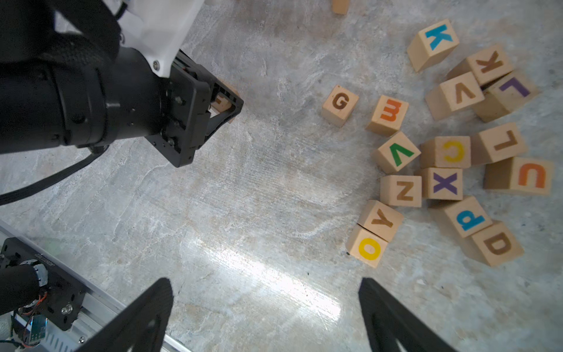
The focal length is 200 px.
- How far would I have to move to get from point (108, 188) to point (422, 308) in a straight line? Answer in m.
- That's roughly 0.462 m.
- How far would I have to move to get from point (84, 319) to point (255, 314) in a straight line? Answer in m.
- That's roughly 0.292 m.
- How far would I have to move to get from point (392, 41) to point (317, 65) in a straight line? Answer in m.
- That's roughly 0.093 m.
